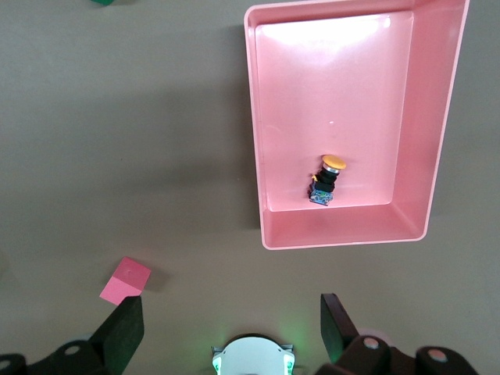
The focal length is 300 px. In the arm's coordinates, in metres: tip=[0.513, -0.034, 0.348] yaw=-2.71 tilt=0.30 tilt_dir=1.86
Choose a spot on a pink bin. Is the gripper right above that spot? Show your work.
Pink bin: pixel (351, 76)
Spot straight below the gripper: (252, 136)
Gap right in the image ≈ 0.149 m
Gap up in the image ≈ 0.091 m
Image right, in the arm's axes = (cos(yaw), sin(yaw)) = (cos(-2.71), sin(-2.71)) = (-0.908, -0.418)
Image up, in the arm's axes = (-sin(yaw), cos(yaw)) = (0.418, -0.908)
Move = gap right × image right + gap up × image up = 0.149 × (-0.908, -0.418) + 0.091 × (0.418, -0.908) = (-0.097, -0.145) m
Target = tip + move = (0.513, -0.034) + (-0.097, -0.145) = (0.416, -0.179) m
Length of the move = √((-0.097)² + (-0.145)²) = 0.174 m
Lined up (within 0.02 m)? 0.174 ≥ 0.02, so no
